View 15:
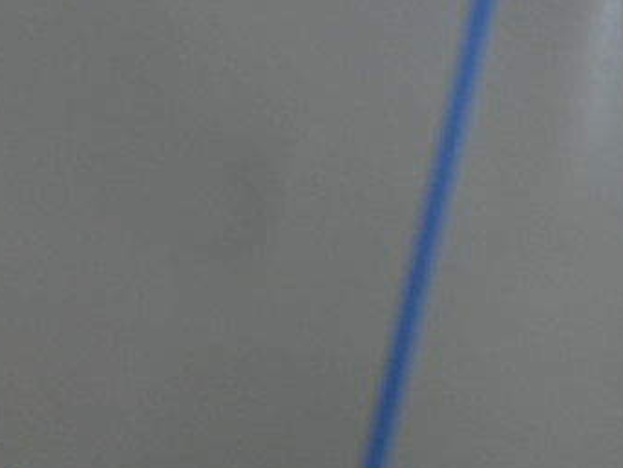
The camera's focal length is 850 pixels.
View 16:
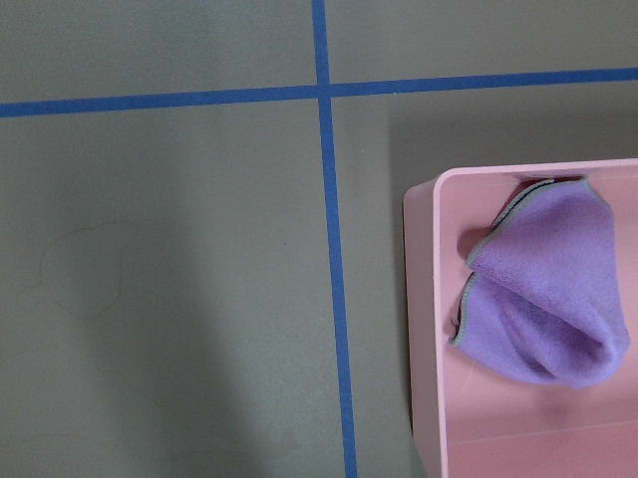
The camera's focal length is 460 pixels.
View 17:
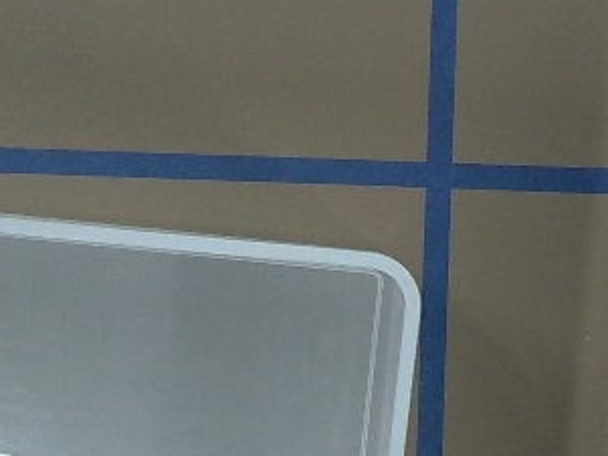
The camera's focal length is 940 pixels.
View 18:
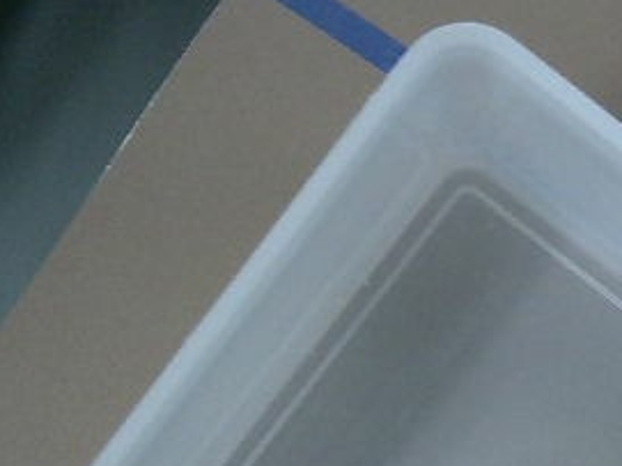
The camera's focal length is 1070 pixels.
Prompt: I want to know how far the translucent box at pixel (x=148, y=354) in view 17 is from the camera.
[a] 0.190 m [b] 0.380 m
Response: [b] 0.380 m

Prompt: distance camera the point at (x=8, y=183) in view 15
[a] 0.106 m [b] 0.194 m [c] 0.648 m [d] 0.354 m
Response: [d] 0.354 m

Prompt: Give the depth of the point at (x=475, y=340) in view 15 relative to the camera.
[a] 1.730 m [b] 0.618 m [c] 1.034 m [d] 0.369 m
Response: [d] 0.369 m

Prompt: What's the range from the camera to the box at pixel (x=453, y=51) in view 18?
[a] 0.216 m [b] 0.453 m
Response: [a] 0.216 m

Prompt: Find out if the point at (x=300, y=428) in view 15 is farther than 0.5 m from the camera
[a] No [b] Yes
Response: [a] No

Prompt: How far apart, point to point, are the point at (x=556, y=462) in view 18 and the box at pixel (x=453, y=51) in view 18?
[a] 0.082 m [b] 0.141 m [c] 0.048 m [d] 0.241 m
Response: [b] 0.141 m

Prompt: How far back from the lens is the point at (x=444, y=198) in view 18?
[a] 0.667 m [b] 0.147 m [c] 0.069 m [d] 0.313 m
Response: [d] 0.313 m

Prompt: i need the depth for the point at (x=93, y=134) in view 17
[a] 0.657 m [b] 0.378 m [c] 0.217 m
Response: [b] 0.378 m

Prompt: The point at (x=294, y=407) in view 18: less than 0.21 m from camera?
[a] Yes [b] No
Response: [b] No

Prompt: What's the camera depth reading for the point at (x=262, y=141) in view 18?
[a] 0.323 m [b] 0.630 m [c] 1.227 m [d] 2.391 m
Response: [a] 0.323 m

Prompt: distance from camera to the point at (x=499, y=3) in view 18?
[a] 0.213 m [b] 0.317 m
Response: [b] 0.317 m

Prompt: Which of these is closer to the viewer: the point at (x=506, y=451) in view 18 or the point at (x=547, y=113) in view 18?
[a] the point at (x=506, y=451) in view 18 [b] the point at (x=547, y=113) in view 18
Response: [b] the point at (x=547, y=113) in view 18

